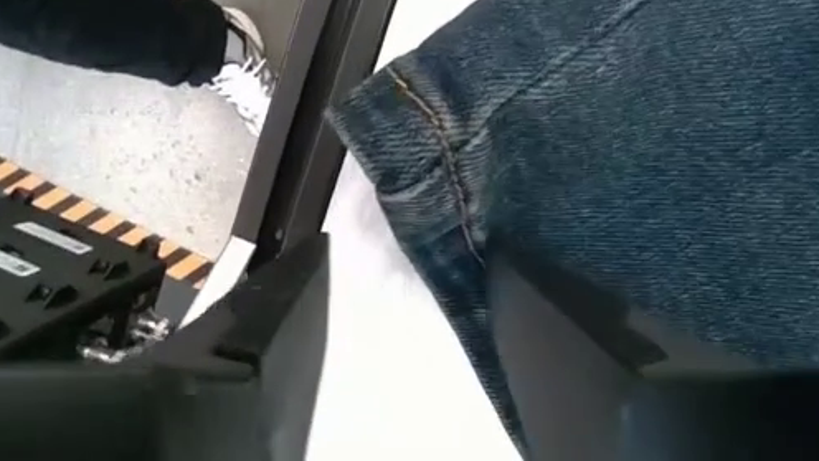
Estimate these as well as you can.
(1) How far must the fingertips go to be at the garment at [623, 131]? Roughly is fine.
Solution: 5 centimetres away.
